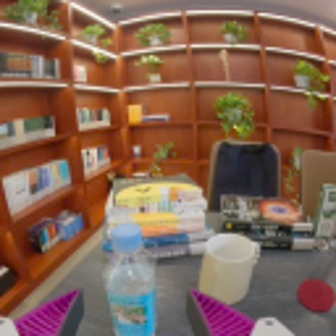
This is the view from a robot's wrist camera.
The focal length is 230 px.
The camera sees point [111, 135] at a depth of 2.7 meters.
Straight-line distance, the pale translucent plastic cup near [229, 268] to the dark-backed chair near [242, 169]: 0.9 meters.
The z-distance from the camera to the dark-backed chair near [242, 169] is 1.1 meters.
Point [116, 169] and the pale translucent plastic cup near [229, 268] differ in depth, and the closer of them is the pale translucent plastic cup near [229, 268].
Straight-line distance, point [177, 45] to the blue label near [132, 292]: 2.5 meters.
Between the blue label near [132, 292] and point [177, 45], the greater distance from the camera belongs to point [177, 45].
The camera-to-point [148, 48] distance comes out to 2.3 meters.
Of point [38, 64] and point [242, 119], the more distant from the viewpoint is point [242, 119].
